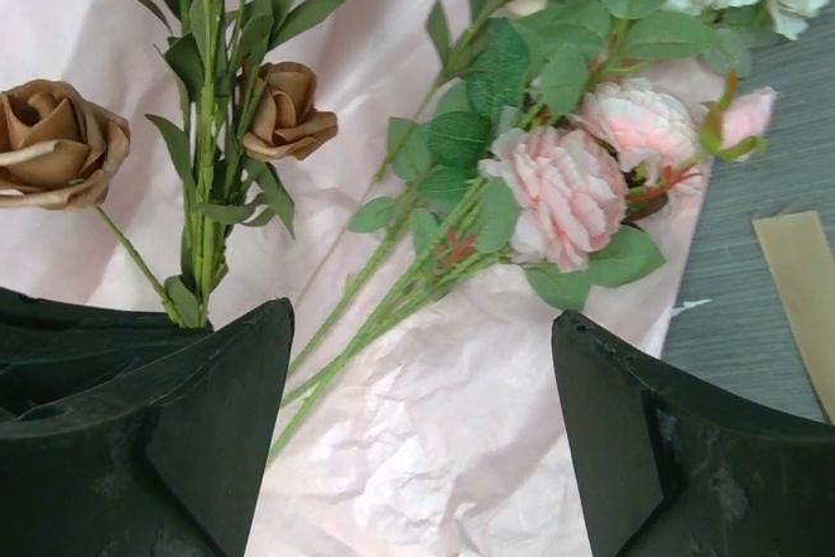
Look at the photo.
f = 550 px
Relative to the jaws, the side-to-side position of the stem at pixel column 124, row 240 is 8.7in left.
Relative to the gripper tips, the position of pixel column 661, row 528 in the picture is lower.
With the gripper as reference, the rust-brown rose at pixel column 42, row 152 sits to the left.
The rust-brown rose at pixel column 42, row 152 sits 6.5in from the camera.
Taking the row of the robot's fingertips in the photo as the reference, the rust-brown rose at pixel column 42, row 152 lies above it.
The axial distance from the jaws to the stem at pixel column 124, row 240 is 7.0in.
